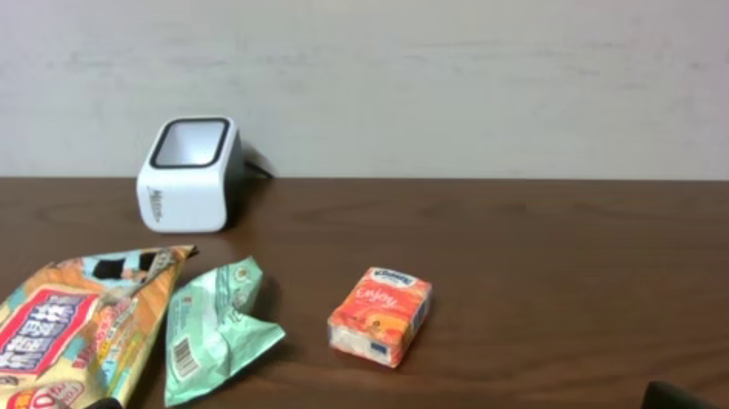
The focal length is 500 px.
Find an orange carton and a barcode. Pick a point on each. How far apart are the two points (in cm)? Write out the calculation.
Orange carton: at (376, 320), depth ~ 33.0 cm
Barcode: at (185, 365), depth ~ 30.9 cm
Offset in the image plane ~ 12.1 cm
Depth offset = 33.0 - 30.9 = 2.1 cm
Straight-line distance = sqrt(offset in the image plane**2 + depth offset**2) = sqrt(12.1**2 + 2.1**2) = 12.3 cm
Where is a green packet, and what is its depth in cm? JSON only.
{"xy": [219, 337], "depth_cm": 31.1}
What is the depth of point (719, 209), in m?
0.51
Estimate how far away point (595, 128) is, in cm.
55.9
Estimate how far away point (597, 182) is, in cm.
58.0
